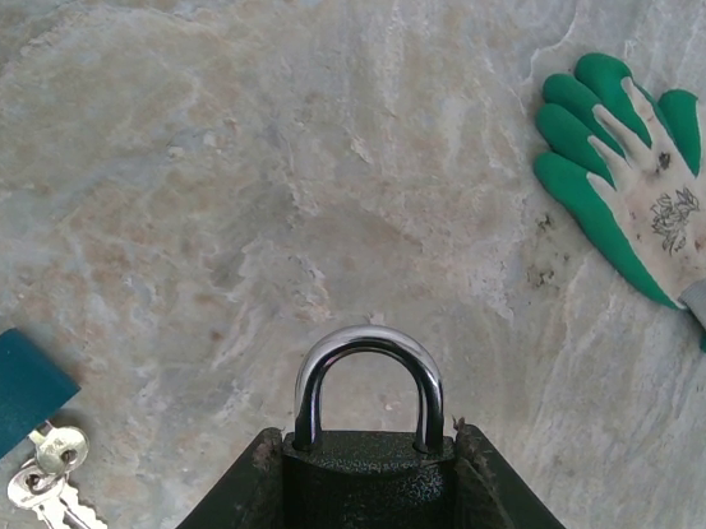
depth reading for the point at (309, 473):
8.7 cm.
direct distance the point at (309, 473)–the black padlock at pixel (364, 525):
1.3 cm.
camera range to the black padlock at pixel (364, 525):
8.5 cm.
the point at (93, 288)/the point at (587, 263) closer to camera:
The point at (93, 288).
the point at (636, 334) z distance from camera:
31.6 cm.
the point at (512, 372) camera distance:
27.9 cm.
